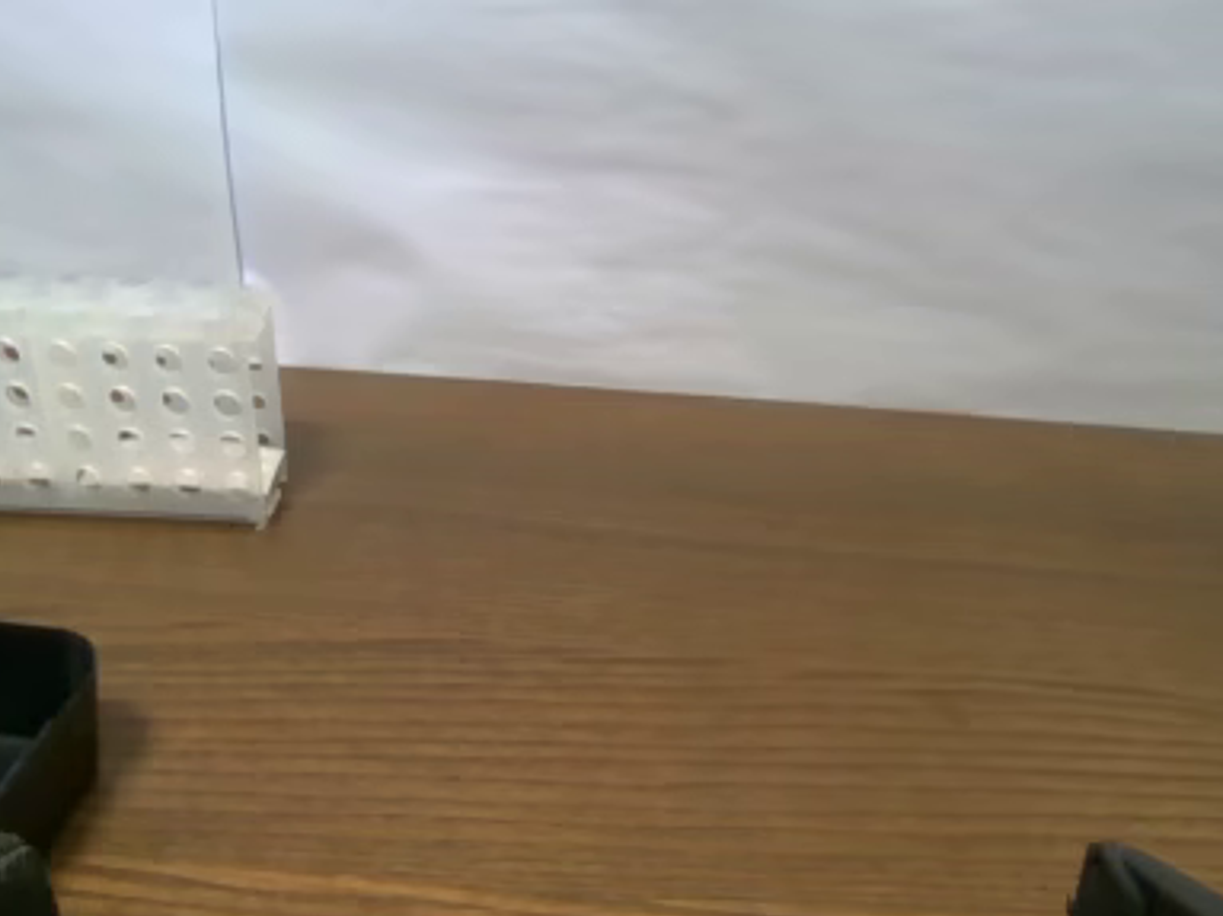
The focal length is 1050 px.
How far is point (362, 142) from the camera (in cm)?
55.8
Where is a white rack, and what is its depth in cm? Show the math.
Position in the image: (68, 397)
Opposite edges: (42, 509), (52, 283)
Size in the image = sqrt((52 - 42)^2 + (509 - 283)^2) = 226 px
Real size: about 9.9 cm
Depth = focal length * real size / size in the image = 1050 * 9.9 / 226 = 46.0 cm
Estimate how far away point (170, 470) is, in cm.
45.9
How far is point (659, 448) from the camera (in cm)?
56.4
